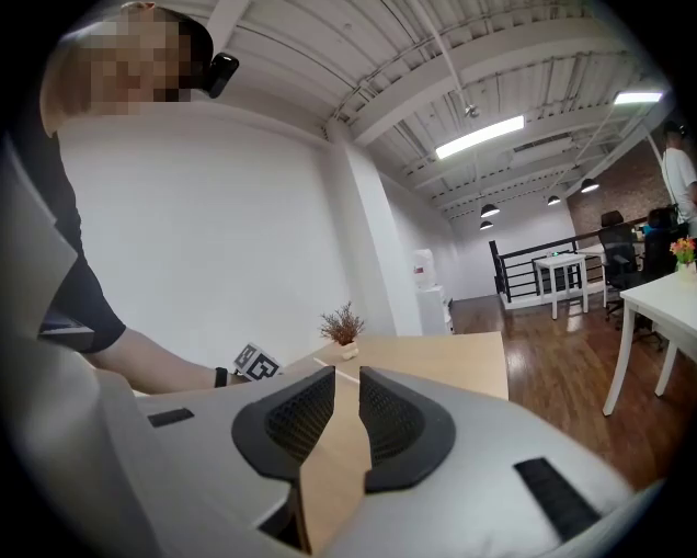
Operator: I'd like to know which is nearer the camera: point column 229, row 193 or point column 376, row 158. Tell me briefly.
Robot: Going with point column 229, row 193.
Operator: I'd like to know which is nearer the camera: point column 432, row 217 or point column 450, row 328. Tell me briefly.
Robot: Going with point column 450, row 328.
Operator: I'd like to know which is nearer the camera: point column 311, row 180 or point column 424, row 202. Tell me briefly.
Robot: Going with point column 311, row 180.
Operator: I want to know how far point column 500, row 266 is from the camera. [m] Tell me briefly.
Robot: 2.90 metres or so.
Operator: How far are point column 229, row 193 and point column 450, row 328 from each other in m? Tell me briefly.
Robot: My estimate is 2.55 metres.
